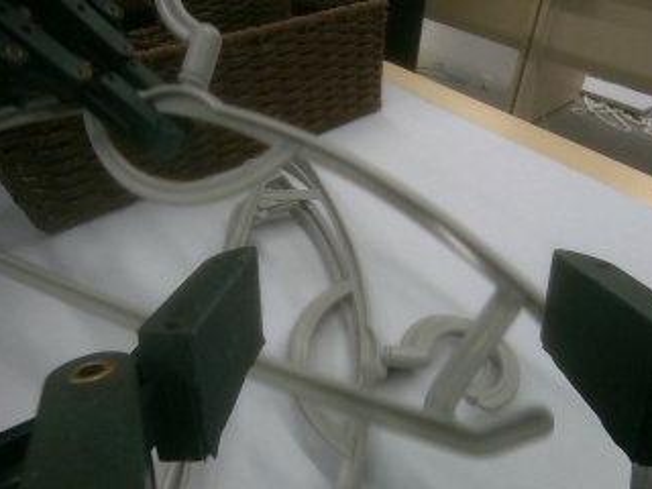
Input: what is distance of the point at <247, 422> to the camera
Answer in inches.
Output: The camera sees the point at <247, 422> at a depth of 9.9 in.
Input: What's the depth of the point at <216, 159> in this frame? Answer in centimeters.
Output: The point at <216, 159> has a depth from the camera of 42.7 cm.
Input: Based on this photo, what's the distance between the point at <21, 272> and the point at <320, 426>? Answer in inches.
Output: The distance separating the point at <21, 272> and the point at <320, 426> is roughly 9.7 in.
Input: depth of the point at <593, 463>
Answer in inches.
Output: The point at <593, 463> is at a depth of 8.9 in.
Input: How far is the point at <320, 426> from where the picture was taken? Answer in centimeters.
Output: From the viewpoint of this photo, the point at <320, 426> is 23.9 cm away.
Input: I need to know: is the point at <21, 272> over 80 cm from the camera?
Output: Nope.
